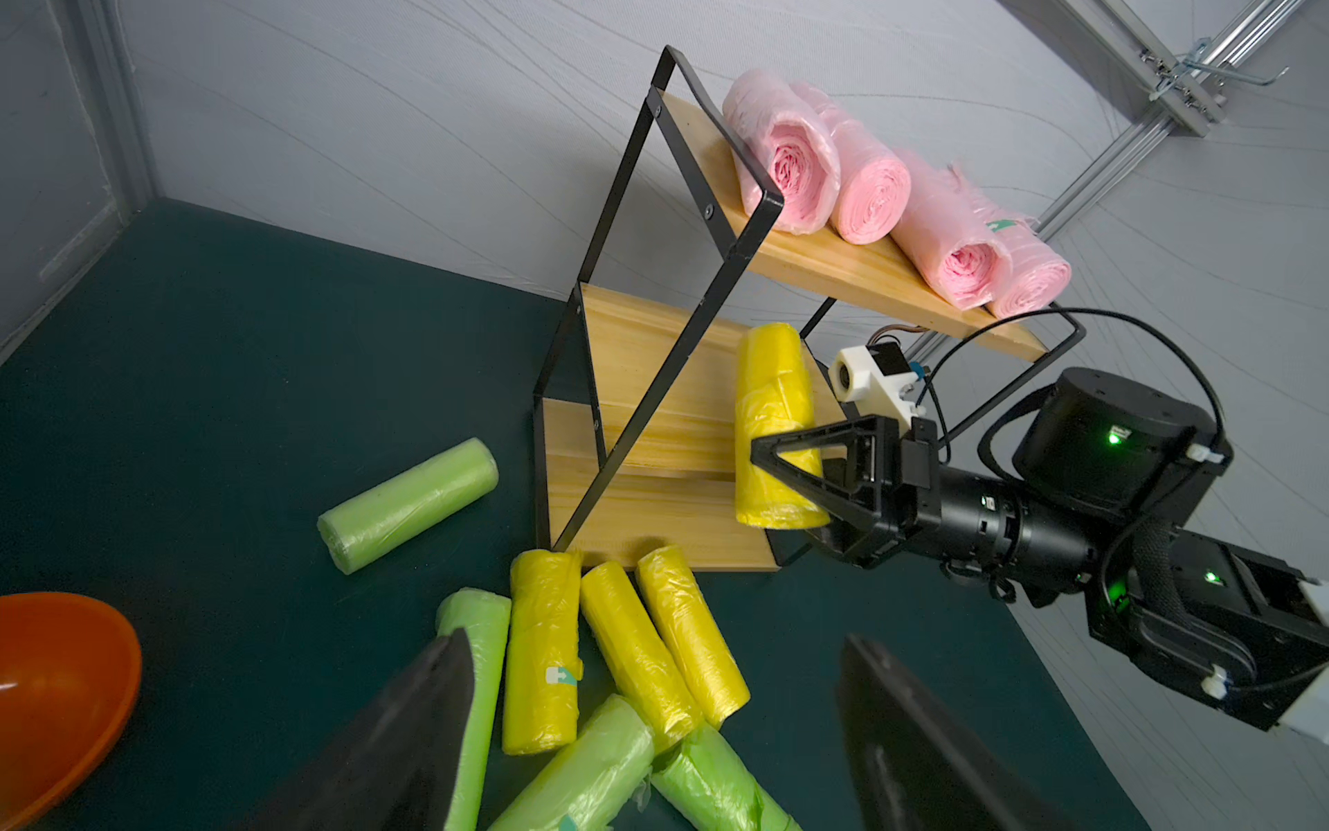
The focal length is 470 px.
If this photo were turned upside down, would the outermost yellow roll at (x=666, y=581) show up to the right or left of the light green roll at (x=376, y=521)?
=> Left.
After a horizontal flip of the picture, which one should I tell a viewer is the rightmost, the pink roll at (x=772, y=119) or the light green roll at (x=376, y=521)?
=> The light green roll.
